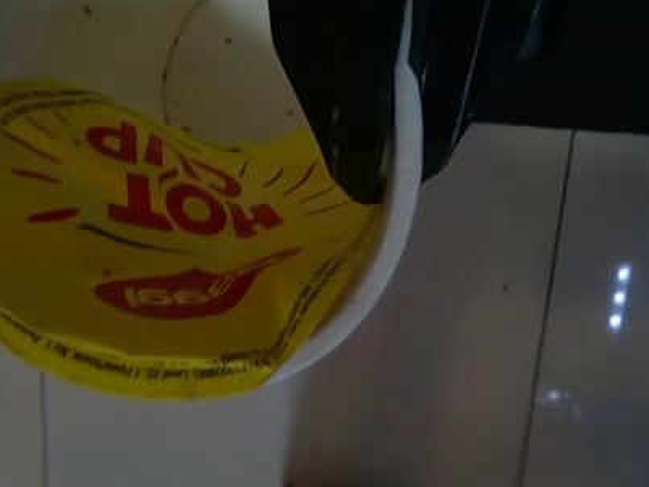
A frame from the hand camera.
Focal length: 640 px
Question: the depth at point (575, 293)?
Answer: About 68.0 cm

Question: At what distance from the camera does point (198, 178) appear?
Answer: About 14.4 cm

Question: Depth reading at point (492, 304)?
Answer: About 69.7 cm

